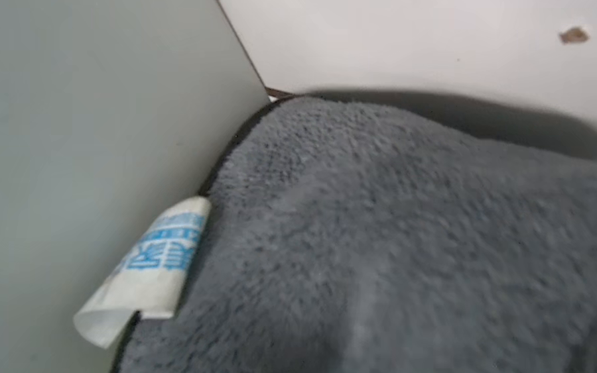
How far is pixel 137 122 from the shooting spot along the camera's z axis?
0.12 meters

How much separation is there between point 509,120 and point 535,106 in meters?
0.01

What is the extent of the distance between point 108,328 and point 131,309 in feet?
0.04

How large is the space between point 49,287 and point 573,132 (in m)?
0.13

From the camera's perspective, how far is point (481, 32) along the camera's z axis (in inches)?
3.86

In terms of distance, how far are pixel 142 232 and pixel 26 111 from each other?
4.0cm

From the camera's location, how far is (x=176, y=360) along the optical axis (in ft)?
0.33

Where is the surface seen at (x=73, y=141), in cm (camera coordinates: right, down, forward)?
(-4.4, -0.9, 10.4)

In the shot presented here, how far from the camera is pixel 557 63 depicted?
0.310ft

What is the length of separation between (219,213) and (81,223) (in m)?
0.03

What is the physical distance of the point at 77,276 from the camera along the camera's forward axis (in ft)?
0.37

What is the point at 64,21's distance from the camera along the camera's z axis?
96mm

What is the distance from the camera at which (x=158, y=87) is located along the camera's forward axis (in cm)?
11.9

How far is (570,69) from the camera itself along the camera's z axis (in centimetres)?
9.5

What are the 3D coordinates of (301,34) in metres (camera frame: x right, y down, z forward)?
(0.002, -0.040, 0.127)

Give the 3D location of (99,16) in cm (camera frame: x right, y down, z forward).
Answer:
(-3.8, -3.2, 10.1)

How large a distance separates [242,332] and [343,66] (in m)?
0.07

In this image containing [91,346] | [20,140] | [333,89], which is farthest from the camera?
[333,89]

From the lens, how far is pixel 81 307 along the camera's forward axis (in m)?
0.12

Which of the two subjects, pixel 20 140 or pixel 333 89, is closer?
pixel 20 140

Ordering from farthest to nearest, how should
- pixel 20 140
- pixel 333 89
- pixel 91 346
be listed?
1. pixel 333 89
2. pixel 91 346
3. pixel 20 140

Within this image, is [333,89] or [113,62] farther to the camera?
[333,89]

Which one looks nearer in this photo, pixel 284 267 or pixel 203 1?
pixel 284 267
